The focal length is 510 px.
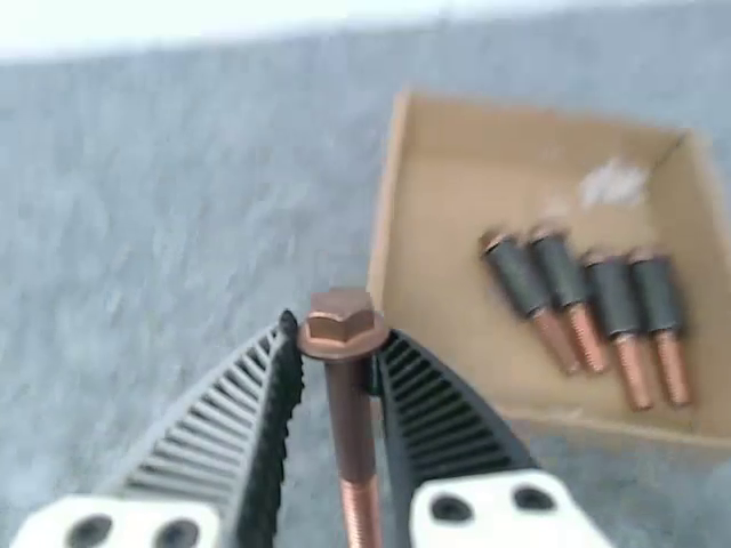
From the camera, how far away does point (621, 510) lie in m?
0.198

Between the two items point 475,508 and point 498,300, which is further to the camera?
point 498,300

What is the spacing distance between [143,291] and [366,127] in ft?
0.501

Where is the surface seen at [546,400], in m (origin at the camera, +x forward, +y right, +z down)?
(0.218, 0.076, 0.052)

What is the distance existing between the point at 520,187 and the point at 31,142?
265 millimetres

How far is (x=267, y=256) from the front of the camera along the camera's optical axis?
0.819 ft

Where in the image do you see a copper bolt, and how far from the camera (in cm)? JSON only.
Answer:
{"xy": [350, 421], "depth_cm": 11.7}

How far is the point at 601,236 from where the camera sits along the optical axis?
26.4 centimetres

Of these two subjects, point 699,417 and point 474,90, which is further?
point 474,90

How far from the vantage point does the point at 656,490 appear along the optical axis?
0.203 meters

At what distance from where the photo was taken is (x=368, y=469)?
0.409 feet

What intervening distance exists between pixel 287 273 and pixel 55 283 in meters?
0.104

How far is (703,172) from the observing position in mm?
241

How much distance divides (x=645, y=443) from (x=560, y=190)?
0.473 ft

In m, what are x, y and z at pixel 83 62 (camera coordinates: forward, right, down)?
(0.313, -0.170, -0.129)

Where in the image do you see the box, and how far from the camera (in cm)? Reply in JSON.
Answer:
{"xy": [458, 239], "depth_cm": 25.9}

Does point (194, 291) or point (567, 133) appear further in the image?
point (567, 133)

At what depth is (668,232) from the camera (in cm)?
25.8

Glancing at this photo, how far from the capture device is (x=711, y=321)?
0.220 meters
